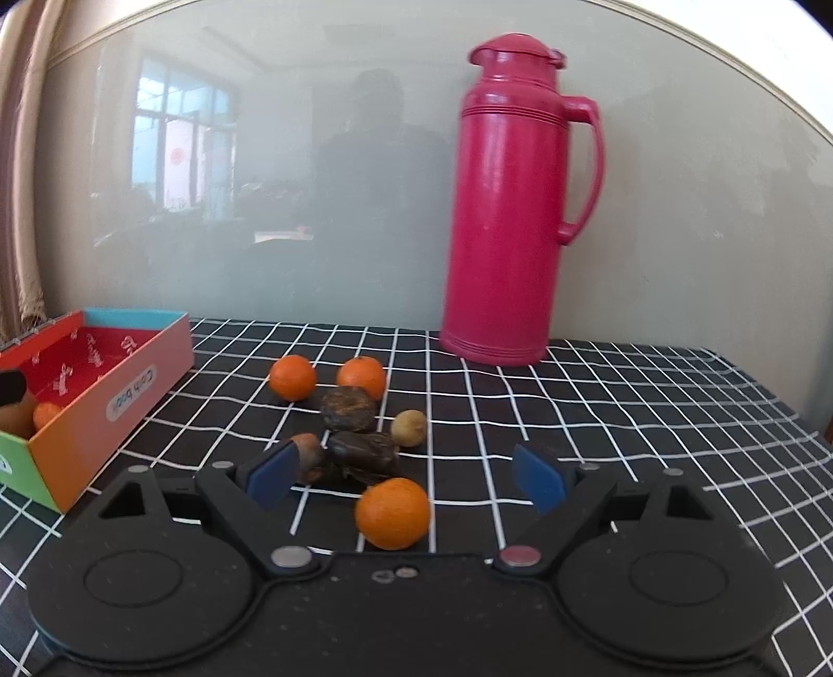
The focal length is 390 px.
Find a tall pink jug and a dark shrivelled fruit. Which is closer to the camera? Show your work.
Tall pink jug: pixel (510, 229), depth ≈ 37.5 cm
Dark shrivelled fruit: pixel (348, 408), depth ≈ 27.9 cm
Compare the depths: 27.9 < 37.5
Closer: dark shrivelled fruit
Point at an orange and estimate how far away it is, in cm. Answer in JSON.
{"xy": [391, 515], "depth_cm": 17.5}
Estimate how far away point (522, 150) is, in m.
0.34
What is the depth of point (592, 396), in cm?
36.2
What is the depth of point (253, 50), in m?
0.39
